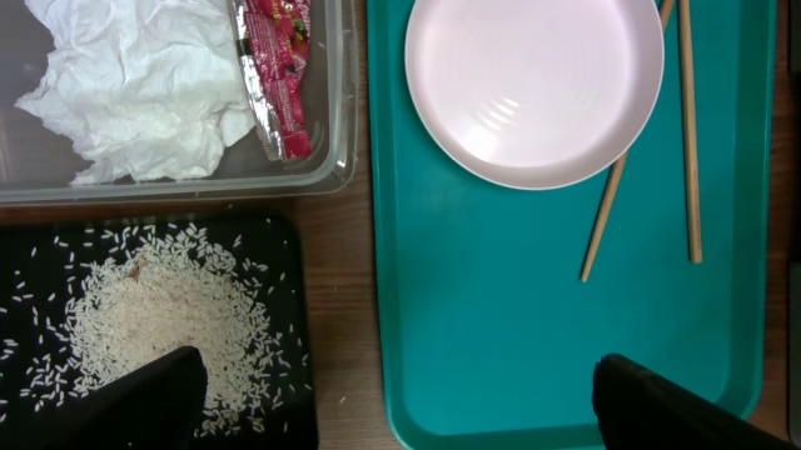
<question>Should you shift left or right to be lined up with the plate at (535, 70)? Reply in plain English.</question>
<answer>In this image, the plate at (535, 70) sits on the gripper's right.</answer>
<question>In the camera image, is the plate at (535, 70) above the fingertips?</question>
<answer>Yes.</answer>
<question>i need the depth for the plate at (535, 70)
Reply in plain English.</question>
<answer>The distance from the camera to the plate at (535, 70) comes out to 0.301 meters.</answer>
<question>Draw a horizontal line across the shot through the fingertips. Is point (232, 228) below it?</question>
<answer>No.</answer>
